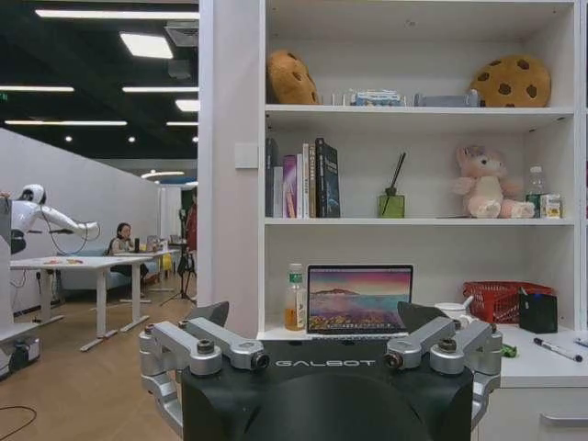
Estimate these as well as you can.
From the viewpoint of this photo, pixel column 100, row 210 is 577 cm away.
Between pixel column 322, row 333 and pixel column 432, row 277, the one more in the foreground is pixel column 322, row 333.
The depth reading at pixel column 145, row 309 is 475 cm.
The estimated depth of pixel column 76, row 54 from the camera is 519 cm.
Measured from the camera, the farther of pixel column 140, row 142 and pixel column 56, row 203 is pixel column 140, row 142.
